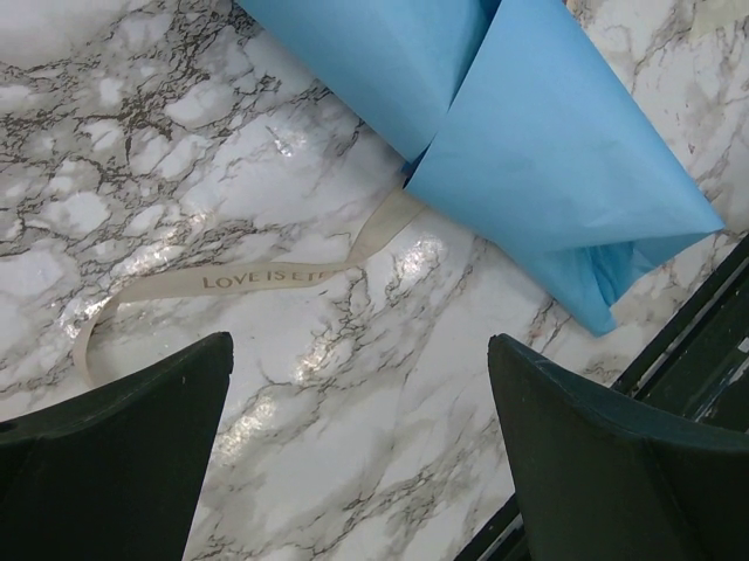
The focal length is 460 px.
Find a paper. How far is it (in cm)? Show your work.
Location: (544, 158)
Edges: (413, 176), (578, 28)
Size in the image = sqrt((578 - 413)**2 + (176 - 28)**2) = 222 px
Real size ~ 11.6 cm
Distance = focal length * real size / size in the image = 460 * 11.6 / 222 = 24.0 cm
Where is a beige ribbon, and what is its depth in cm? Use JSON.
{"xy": [399, 209], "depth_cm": 31.6}
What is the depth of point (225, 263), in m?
0.283
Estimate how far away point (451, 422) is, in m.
0.347
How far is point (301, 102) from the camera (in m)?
0.288
